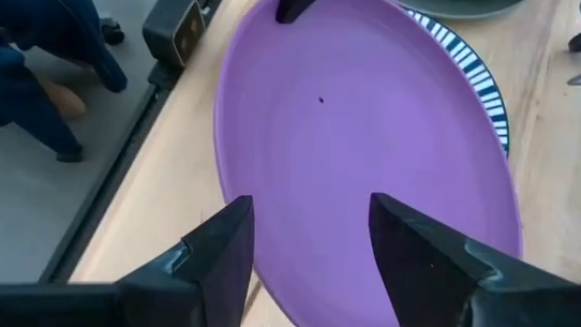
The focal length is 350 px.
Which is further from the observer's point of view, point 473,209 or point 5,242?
point 5,242

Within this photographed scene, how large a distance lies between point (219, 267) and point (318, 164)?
0.357 ft

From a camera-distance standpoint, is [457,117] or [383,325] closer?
[383,325]

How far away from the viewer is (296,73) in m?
0.166

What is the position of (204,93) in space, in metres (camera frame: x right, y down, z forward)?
(-0.075, -0.061, 0.298)

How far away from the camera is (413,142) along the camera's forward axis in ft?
0.674

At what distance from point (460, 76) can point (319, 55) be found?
10.1 centimetres

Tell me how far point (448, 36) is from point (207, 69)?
21.9 centimetres

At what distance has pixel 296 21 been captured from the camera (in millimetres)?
167

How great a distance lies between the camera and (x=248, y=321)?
26.6cm

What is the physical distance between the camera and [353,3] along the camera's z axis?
18.7cm

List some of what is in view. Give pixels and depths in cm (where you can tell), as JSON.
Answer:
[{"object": "round purple plate", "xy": [366, 157], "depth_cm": 18.7}, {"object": "blue-striped white plate", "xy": [477, 76]}]

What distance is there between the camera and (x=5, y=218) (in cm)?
90.4

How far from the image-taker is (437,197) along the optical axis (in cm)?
20.3

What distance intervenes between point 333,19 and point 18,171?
1089 millimetres

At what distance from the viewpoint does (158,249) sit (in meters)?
0.268

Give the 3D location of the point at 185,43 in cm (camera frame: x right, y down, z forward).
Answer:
(-8.4, -9.6, 27.2)

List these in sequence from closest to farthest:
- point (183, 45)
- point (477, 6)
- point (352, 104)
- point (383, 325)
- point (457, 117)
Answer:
point (383, 325), point (352, 104), point (457, 117), point (183, 45), point (477, 6)
